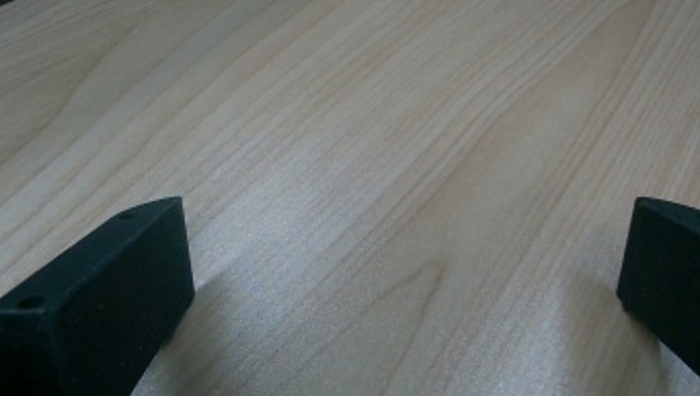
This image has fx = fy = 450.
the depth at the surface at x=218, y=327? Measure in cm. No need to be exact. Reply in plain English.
9 centimetres.
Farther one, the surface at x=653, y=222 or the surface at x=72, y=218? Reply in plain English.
I think the surface at x=72, y=218.
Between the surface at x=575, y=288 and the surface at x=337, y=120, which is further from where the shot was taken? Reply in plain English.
The farther one is the surface at x=337, y=120.
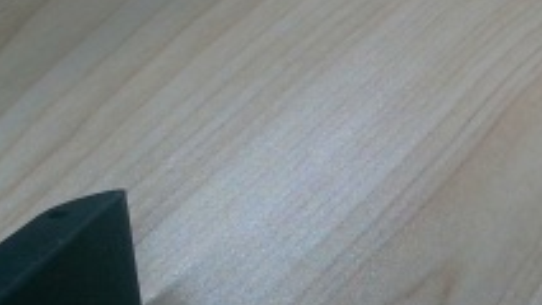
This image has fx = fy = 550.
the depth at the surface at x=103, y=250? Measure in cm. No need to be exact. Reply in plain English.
8 centimetres.
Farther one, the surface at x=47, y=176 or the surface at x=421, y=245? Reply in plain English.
I think the surface at x=47, y=176.
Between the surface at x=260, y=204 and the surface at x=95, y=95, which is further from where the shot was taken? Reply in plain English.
The farther one is the surface at x=95, y=95.
